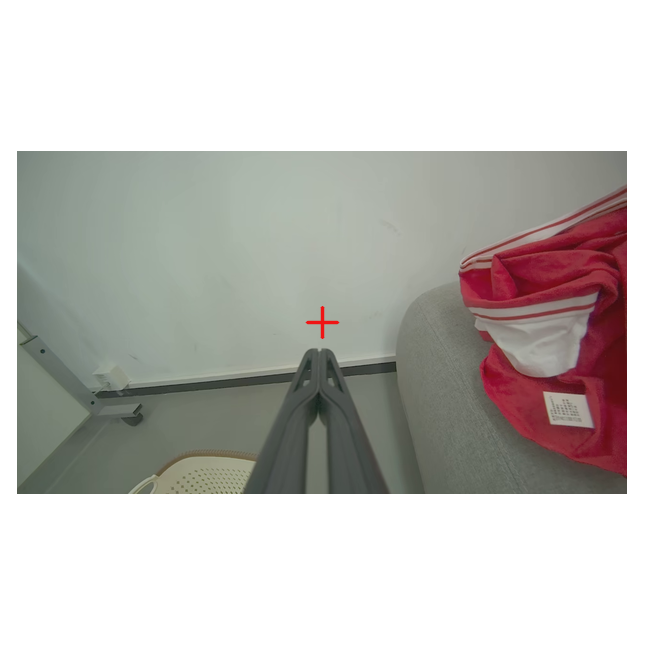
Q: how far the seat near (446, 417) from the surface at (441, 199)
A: My estimate is 17.6 inches.
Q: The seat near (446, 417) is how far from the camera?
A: The depth is 10.3 inches.
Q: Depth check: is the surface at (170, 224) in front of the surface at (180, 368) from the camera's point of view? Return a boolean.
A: true
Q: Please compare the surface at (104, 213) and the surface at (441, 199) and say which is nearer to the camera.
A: That's the surface at (441, 199).
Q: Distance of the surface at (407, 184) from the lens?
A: Roughly 18.1 inches.
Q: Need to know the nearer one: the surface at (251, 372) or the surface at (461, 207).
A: Pretty sure it's the surface at (461, 207).
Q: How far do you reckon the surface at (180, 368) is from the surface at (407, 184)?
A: That's roughly 34.3 inches.
